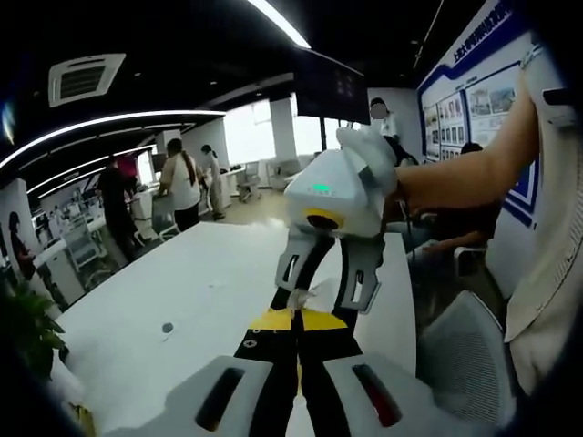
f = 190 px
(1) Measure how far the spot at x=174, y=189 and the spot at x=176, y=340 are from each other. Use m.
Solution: 1.89 metres
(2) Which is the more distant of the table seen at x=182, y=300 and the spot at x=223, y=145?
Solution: The spot at x=223, y=145
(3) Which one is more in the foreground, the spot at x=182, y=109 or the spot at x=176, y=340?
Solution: The spot at x=176, y=340
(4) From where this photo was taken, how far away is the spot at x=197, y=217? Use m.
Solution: 2.14 metres
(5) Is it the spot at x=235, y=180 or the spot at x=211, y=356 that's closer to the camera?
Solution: The spot at x=211, y=356
